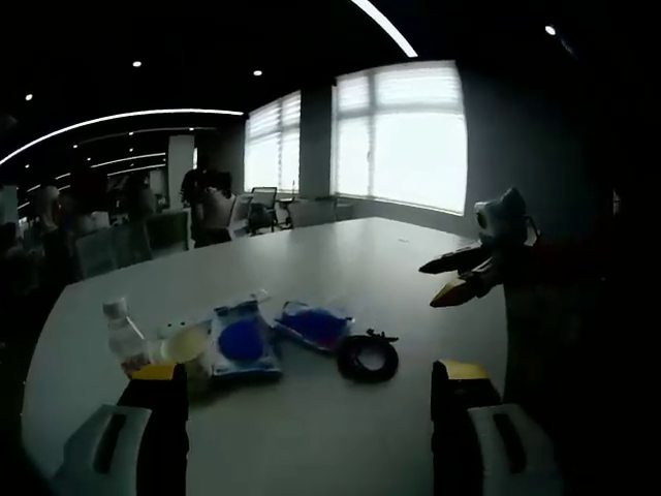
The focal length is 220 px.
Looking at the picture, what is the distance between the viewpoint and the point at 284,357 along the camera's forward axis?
14.03 inches

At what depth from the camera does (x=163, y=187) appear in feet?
13.680

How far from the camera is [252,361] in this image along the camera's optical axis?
0.326 metres

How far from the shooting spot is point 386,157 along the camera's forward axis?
7.150 feet

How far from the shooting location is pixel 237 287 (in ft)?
1.914

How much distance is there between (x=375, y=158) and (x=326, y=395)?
8.294ft

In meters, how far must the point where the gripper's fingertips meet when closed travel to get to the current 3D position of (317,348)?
0.276

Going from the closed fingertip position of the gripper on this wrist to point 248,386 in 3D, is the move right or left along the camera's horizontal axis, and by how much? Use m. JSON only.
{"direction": "left", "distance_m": 0.109}

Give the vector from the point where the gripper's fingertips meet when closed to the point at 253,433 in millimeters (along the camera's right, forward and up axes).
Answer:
(-85, 87, -176)

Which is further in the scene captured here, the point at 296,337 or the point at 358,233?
the point at 358,233

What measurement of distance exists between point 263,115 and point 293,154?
53.34 inches

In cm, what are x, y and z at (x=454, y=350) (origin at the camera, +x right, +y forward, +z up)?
(26.6, 34.5, -17.7)

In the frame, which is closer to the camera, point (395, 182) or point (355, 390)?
point (355, 390)

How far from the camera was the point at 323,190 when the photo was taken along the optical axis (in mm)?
2855

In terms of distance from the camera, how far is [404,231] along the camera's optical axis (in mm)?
1215

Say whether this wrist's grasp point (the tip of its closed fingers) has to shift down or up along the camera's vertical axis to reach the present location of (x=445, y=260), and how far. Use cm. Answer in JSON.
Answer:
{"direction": "up", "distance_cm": 5.0}

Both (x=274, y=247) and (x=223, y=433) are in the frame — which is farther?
(x=274, y=247)

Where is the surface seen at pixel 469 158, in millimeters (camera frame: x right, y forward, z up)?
(1345, 1470, 921)

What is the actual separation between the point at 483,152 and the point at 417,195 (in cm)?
86.7

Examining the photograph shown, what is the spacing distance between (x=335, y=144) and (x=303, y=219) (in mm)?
1597

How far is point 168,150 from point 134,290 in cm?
519.6

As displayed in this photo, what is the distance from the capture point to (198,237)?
1974 millimetres

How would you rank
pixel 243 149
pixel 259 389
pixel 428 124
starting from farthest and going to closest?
pixel 243 149 → pixel 428 124 → pixel 259 389

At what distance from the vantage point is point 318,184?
2.882 metres

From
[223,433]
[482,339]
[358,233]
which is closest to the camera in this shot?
[223,433]

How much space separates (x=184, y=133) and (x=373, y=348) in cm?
590.3

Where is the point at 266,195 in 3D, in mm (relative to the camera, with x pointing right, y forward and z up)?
(-682, 2664, 832)
